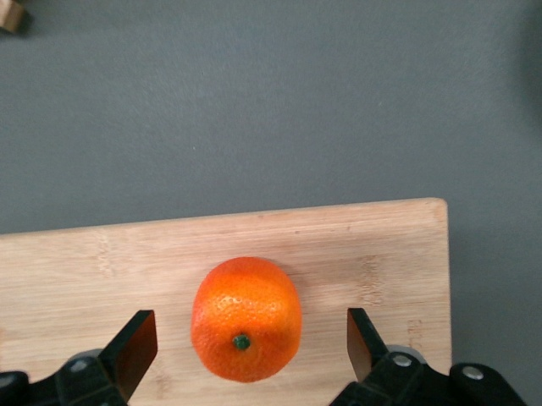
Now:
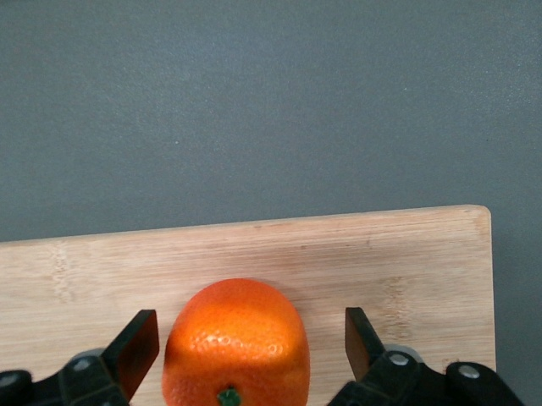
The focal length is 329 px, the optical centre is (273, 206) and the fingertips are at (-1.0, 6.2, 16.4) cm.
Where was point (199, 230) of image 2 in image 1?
[214, 219]
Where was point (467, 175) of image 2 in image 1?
[430, 174]
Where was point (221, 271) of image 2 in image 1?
[232, 252]
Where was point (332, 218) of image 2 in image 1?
[320, 209]
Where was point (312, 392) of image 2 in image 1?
[304, 347]
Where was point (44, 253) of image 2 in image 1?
[90, 238]
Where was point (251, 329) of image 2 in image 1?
[257, 291]
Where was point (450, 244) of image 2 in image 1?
[414, 230]
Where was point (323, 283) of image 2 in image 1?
[312, 261]
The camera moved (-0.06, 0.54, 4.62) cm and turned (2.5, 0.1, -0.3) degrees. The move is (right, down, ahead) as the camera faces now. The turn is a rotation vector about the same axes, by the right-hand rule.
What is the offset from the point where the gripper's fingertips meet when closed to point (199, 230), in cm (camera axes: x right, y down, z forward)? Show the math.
Match in image 1: (214, 219)
Lens distortion: small, but the point shifts too little to triangulate reliably
Estimated depth ≈ 18.6 cm
Right of the camera = (x - centre x) * depth / focal length = (199 - 273) * 18.6 / 329 = -4.2 cm
Down from the camera = (y - centre y) * depth / focal length = (230 - 206) * 18.6 / 329 = 1.4 cm
From the fingertips = (right, down, depth) - fingertips = (-4.2, 1.4, 18.6) - (-1.0, 6.2, 16.4) = (-3.2, -4.8, 2.2) cm
Between the fingers? no
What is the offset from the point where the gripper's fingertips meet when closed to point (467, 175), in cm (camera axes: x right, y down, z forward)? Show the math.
Match in image 1: (430, 174)
Lens distortion: small
Without the rotation = (430, 174) rotated by (-2.5, -0.1, 0.3) degrees = (429, 189)
Parallax in x = 429 - 467 = -38 px
Pixels from centre = 429 - 273 = 156 px
Depth = (focal length * move right - pixels from centre * move ahead) / parallax = (329 * (-0.06) - 156 * 4.62) / (-38) = (-19.74 - 720.72) / (-38) = -740.46 / (-38) = 19.5 cm
Right of the camera = (x - centre x) * depth / focal length = (467 - 273) * 19.5 / 329 = 11.5 cm
Down from the camera = (y - centre y) * depth / focal length = (175 - 206) * 19.5 / 329 = -1.8 cm
From the fingertips = (right, down, depth) - fingertips = (11.5, -1.8, 19.5) - (-1.0, 6.2, 16.4) = (12.5, -8.0, 3.1) cm
Between the fingers? no
